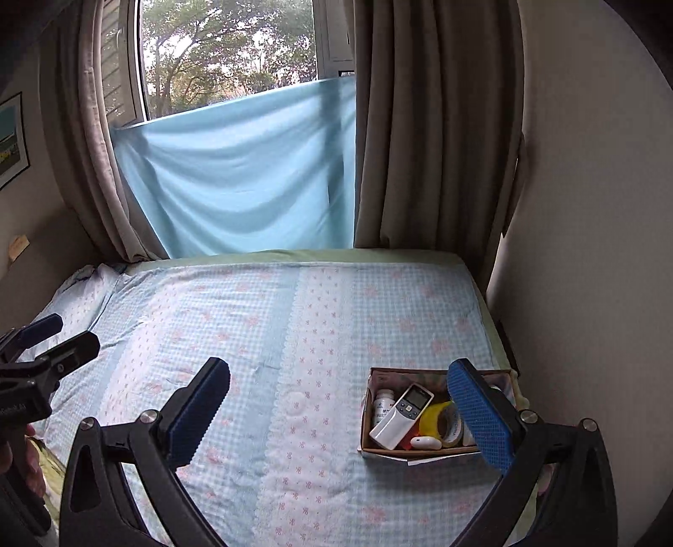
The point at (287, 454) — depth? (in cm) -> 46.4 cm.
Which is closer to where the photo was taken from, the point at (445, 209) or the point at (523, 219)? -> The point at (523, 219).
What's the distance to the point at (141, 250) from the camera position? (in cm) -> 102.7 cm.
